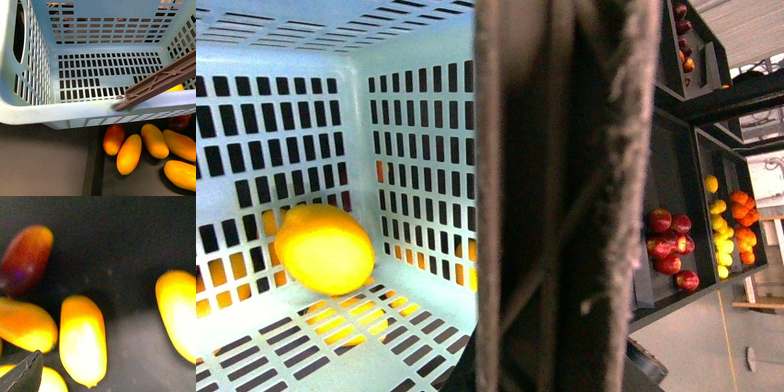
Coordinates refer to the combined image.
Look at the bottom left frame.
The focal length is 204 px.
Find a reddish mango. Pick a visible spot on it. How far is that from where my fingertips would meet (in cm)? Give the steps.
Where the fingertips would meet: at (125, 359), depth ≈ 10.0 cm
Reddish mango: at (25, 251), depth ≈ 29.9 cm
Forward = object depth - fingertip depth = 29.9 - 10.0 = 19.9 cm
Right of the fingertips ≈ -13.2 cm
Down from the fingertips ≈ -11.3 cm
Total distance = sqrt(forward^2 + right^2 + down^2) = sqrt(19.9^2 + (-13.2)^2 + (-11.3)^2) = 26.4 cm
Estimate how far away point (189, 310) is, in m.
0.216
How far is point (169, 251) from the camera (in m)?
0.290
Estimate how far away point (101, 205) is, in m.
0.330
